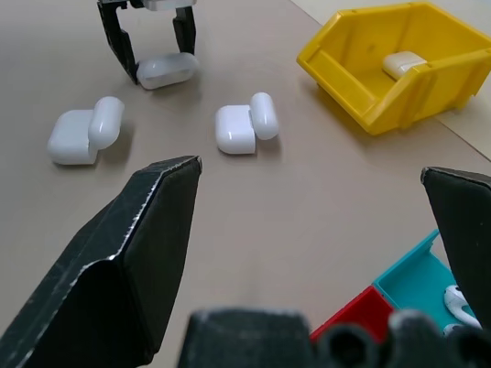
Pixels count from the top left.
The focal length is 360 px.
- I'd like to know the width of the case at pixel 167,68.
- 2.7 cm
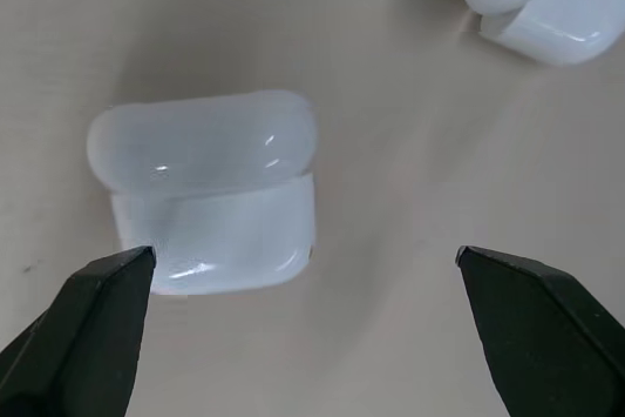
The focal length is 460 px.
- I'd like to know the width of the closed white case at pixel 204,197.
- 4.6 cm
